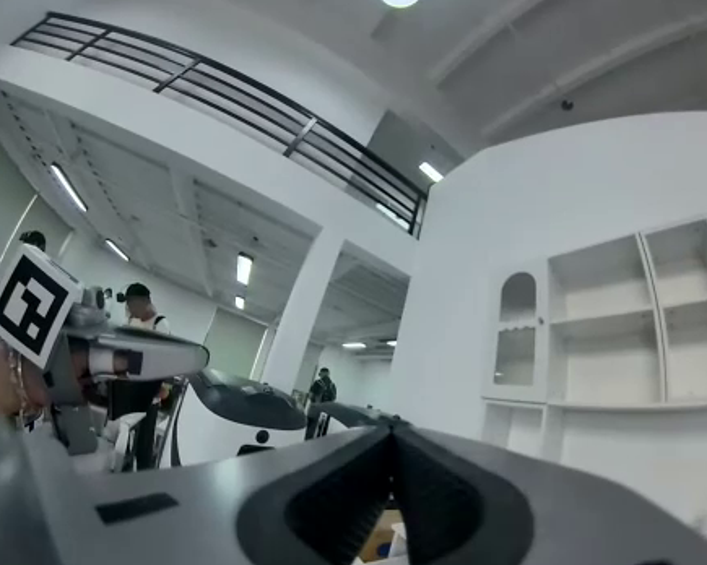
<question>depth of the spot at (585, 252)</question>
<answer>76 cm, roughly.</answer>
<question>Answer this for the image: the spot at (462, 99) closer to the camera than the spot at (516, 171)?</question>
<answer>Nope.</answer>
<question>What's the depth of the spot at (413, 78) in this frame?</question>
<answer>Somewhere near 348 cm.</answer>
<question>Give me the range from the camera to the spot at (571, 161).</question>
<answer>The depth is 117 cm.</answer>
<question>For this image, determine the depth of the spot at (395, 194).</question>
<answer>Estimated at 300 cm.</answer>
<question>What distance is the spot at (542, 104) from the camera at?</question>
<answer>The camera is 303 cm from the spot at (542, 104).</answer>
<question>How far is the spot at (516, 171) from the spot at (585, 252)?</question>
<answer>Best guess: 122 cm.</answer>
